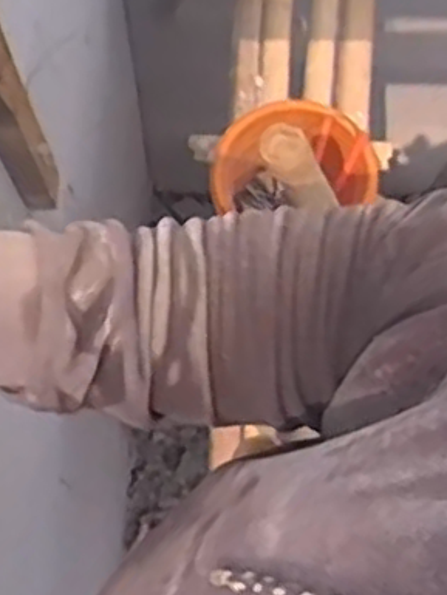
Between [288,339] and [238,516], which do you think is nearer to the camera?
[238,516]

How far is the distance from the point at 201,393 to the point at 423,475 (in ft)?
0.571

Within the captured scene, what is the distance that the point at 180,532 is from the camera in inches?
17.18

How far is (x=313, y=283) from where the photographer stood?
0.432 metres

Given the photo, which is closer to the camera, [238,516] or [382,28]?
[238,516]

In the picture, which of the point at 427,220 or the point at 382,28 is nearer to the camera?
the point at 427,220

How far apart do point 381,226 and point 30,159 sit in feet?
2.524

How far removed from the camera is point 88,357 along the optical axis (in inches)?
16.25

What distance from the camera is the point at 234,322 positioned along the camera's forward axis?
0.429 meters

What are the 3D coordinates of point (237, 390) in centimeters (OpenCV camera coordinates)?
(0.7, 4.5, 45.1)

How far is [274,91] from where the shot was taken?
1.718 metres

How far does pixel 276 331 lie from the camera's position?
0.433 metres

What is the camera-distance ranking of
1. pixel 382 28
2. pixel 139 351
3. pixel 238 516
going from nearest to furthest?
pixel 238 516 < pixel 139 351 < pixel 382 28

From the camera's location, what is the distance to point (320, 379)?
1.479 ft

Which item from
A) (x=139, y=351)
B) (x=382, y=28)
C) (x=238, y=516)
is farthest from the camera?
(x=382, y=28)

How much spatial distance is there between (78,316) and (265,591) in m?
0.148

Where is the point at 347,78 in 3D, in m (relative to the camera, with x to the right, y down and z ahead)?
(0.239, -0.426, 1.785)

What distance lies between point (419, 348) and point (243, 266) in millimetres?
101

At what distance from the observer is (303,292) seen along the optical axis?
0.431 metres

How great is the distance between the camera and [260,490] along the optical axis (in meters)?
0.381

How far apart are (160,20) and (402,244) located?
218.3 cm

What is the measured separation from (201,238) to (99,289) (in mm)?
57

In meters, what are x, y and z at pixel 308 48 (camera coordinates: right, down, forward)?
(0.163, -0.479, 1.765)
